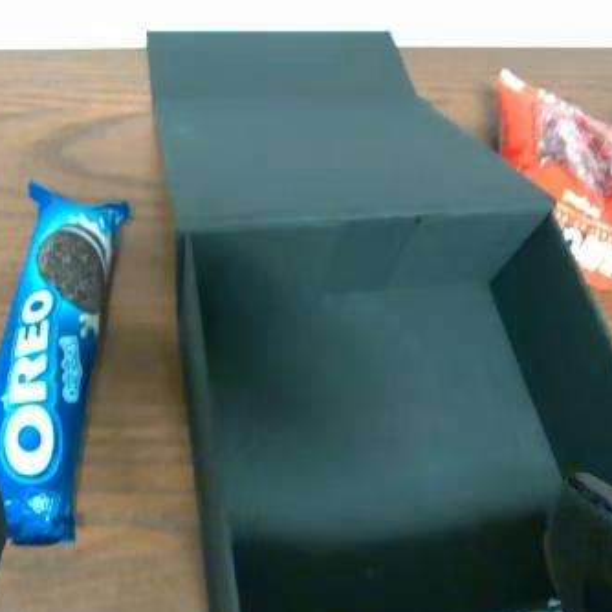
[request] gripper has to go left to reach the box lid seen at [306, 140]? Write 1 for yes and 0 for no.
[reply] 0
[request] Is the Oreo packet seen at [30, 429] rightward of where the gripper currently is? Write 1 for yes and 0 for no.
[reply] 0
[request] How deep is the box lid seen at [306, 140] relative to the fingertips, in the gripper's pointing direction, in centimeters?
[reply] Looks like 29.9 centimeters.
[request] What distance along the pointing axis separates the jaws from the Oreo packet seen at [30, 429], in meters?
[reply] About 0.138 meters, forward only.
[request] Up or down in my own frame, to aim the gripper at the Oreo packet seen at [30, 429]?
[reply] Move the gripper down.
